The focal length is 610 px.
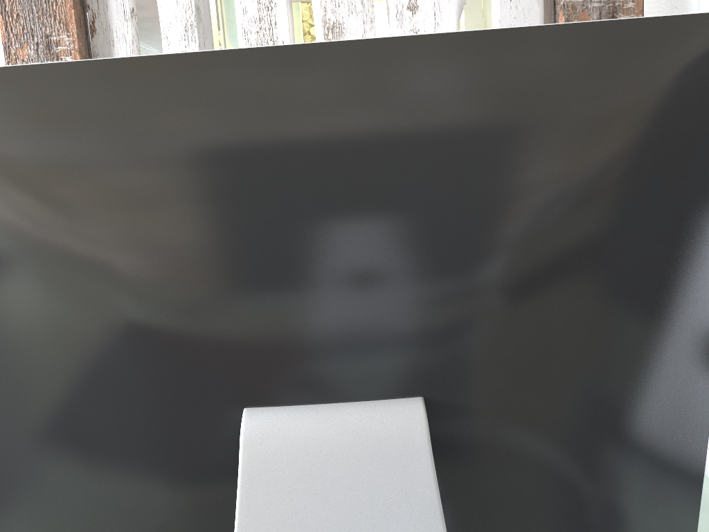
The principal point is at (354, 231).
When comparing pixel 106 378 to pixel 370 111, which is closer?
pixel 370 111

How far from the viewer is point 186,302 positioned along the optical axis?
342 mm

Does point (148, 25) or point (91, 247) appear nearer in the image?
point (91, 247)

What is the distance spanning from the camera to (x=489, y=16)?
3700mm

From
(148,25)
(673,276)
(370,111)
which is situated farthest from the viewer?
(148,25)

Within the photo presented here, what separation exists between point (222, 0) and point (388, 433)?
7.54ft

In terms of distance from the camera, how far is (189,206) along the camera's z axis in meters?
0.33

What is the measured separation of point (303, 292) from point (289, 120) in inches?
3.7

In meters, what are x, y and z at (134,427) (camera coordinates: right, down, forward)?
(-0.13, 0.12, 0.37)

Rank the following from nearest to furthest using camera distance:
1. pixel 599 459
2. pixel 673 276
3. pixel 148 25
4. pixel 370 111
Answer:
pixel 370 111
pixel 673 276
pixel 599 459
pixel 148 25

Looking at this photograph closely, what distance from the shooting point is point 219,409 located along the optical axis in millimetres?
360

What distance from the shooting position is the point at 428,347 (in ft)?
1.14

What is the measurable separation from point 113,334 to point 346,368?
0.13 m

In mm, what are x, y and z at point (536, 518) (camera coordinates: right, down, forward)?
(116, 183, 391)

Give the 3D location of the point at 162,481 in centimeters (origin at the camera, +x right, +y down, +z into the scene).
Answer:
(-12, 15, 38)

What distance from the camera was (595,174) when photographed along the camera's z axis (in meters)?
0.33

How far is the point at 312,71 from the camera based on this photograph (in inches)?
12.7

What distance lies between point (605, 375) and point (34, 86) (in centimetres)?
36

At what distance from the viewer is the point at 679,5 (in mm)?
1373

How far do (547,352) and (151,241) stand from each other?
233 millimetres

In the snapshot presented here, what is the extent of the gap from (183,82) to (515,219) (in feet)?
0.63

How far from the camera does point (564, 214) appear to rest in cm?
33

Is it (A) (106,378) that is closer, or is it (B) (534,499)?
(A) (106,378)
